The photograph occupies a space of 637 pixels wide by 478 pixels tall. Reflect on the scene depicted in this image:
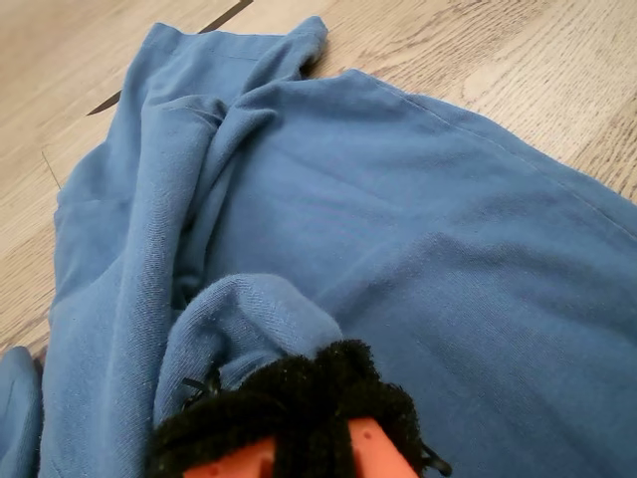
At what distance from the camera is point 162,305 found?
13.9 cm

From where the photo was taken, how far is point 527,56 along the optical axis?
18.5 cm

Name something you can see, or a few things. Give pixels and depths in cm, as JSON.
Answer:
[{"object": "T-shirt", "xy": [398, 229], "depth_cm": 16.0}]

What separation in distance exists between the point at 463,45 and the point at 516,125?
0.07 metres

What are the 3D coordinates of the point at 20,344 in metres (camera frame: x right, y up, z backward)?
(-0.157, -0.061, -0.195)

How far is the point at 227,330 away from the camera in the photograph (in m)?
0.13

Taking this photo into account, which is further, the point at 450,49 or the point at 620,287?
the point at 450,49

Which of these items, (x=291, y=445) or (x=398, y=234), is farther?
(x=398, y=234)

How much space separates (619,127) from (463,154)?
0.228 ft

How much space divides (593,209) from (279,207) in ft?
0.46

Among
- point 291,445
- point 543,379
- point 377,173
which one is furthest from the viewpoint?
point 377,173

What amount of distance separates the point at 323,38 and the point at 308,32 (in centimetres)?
1.4

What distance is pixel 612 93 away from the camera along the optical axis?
16.1 cm

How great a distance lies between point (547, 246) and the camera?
13.8 centimetres

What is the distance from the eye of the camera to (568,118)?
162 mm

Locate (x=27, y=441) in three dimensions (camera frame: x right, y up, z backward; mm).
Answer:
(-122, -94, -153)

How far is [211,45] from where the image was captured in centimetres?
26.0

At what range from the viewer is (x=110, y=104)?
0.913 feet
